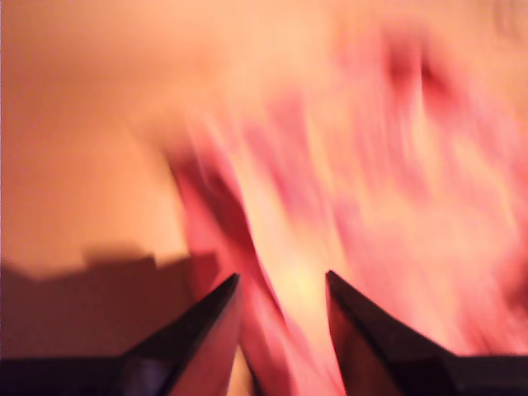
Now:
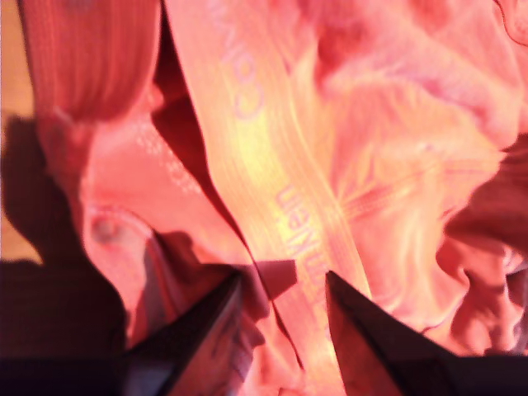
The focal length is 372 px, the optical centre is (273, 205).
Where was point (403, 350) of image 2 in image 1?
on the gripper
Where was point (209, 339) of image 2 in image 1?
on the gripper
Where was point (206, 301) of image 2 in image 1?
on the gripper
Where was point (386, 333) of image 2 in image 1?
on the gripper
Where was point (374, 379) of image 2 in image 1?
on the gripper
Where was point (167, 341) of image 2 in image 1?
on the gripper
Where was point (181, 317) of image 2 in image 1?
on the gripper
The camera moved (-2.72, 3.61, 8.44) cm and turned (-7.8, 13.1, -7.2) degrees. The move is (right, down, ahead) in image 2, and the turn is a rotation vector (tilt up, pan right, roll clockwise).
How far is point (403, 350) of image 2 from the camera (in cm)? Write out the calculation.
Match in image 1: it moves with the camera, so can't triangulate
Depth ≈ 8.0 cm
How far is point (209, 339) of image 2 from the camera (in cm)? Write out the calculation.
Match in image 1: it moves with the camera, so can't triangulate
Depth ≈ 9.3 cm
